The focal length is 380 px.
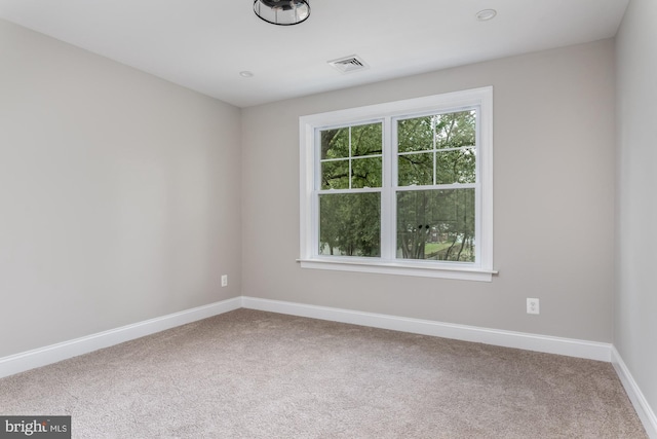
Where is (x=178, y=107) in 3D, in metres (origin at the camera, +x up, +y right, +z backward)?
(1.14, -1.53, -3.81)

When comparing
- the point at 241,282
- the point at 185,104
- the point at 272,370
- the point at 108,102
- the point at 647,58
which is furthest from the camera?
the point at 241,282

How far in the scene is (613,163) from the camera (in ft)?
9.12

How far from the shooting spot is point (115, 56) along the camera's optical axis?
3139mm

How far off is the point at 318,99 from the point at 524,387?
10.5 ft

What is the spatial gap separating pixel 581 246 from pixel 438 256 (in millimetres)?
1132

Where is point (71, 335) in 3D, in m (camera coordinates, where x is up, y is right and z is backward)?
(-0.91, -2.01, -2.93)

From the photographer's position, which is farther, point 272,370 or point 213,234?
point 213,234

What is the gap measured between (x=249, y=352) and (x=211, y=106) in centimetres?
269

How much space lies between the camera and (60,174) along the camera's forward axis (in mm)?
2852

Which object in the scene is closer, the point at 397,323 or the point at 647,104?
the point at 647,104

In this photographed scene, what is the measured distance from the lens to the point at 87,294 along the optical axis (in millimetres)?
3041

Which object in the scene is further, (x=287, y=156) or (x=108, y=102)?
(x=287, y=156)

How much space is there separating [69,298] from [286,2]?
268cm

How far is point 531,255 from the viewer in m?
3.06

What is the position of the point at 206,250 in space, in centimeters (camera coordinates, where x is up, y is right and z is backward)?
(-34, -134, -414)

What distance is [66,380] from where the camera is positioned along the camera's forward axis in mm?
2482

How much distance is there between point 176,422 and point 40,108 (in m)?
2.40

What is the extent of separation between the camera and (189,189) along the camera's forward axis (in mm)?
3939

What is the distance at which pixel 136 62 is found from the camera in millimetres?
3266

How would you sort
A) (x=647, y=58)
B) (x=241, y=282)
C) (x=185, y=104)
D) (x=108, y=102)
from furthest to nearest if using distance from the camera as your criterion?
(x=241, y=282)
(x=185, y=104)
(x=108, y=102)
(x=647, y=58)

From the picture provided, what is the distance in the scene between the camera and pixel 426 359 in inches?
113

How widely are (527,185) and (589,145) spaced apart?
0.51 m
